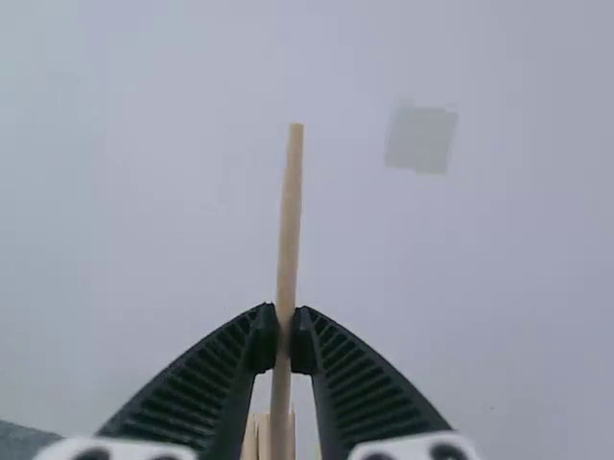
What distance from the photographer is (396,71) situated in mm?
398

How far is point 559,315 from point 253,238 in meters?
0.288

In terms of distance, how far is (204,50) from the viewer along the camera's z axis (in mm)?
426

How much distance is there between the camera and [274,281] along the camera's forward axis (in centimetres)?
42.4

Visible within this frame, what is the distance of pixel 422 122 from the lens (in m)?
0.395

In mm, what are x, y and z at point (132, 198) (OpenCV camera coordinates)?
(-188, -32, 443)

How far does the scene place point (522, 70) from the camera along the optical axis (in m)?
0.381

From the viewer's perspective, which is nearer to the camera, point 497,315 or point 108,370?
point 497,315

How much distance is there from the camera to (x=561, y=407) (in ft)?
1.275

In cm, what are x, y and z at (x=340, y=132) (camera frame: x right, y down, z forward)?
(2.2, -9.2, 40.7)

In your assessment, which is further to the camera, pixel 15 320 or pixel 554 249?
pixel 15 320

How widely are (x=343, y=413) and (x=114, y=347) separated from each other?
0.438 metres

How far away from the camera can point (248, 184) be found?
423 mm

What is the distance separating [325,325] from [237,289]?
327 mm

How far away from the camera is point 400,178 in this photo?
1.312 feet

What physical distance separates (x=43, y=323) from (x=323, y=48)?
410 mm

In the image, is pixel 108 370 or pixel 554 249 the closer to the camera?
pixel 554 249

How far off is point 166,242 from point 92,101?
0.165 meters

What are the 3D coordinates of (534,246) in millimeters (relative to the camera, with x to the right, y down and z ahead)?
(193, 14, 384)

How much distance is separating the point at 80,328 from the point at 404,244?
1.146 feet

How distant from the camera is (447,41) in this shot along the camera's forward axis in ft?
1.283
